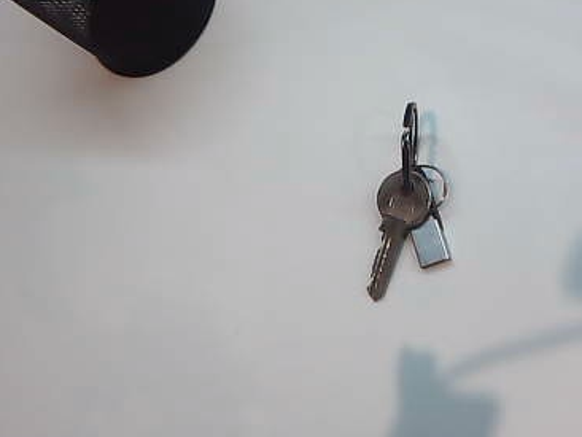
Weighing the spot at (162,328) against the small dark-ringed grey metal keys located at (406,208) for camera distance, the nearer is the small dark-ringed grey metal keys located at (406,208).
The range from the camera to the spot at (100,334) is 35.4 centimeters.
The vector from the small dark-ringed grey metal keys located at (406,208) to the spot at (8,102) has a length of 26.2 centimeters.
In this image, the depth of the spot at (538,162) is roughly 27.9 centimeters.
